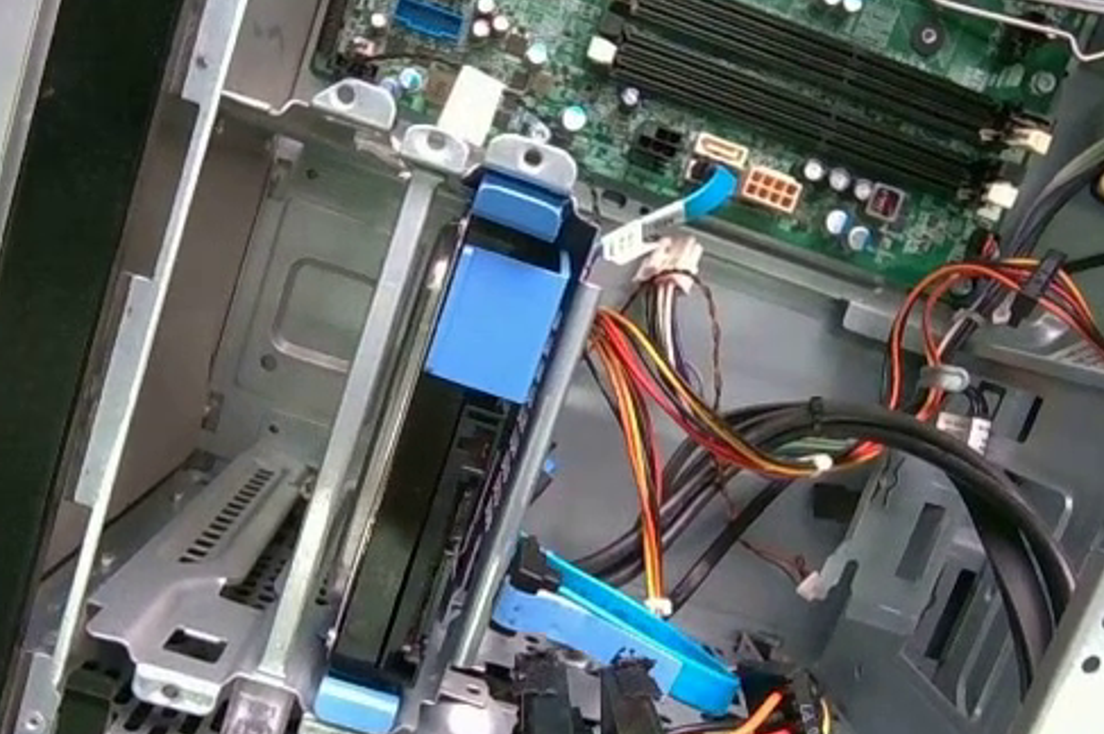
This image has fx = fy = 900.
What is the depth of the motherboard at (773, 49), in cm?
30.6
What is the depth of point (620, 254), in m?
0.264
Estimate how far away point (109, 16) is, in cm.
14.7
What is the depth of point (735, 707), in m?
0.179
